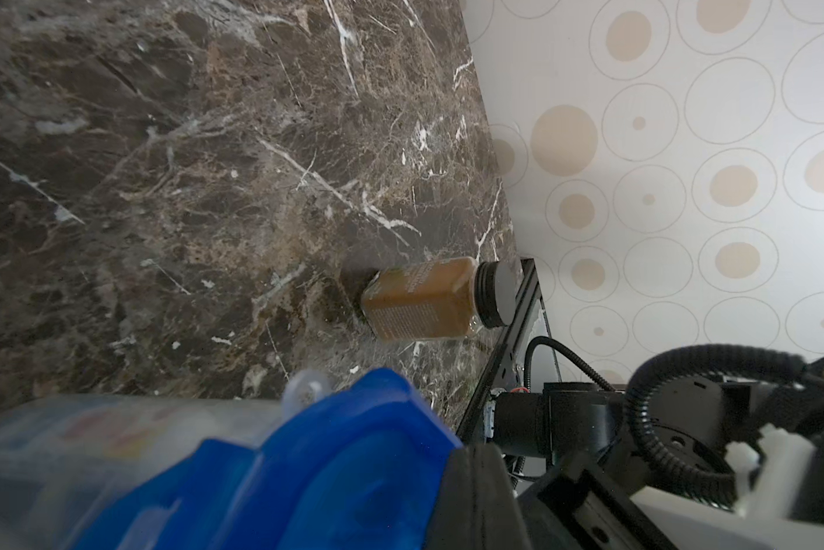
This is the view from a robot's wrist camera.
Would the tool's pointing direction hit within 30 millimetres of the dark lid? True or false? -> False
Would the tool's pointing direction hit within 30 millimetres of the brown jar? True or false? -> False
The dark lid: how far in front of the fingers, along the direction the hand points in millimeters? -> About 156 millimetres
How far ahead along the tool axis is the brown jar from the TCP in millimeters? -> About 154 millimetres
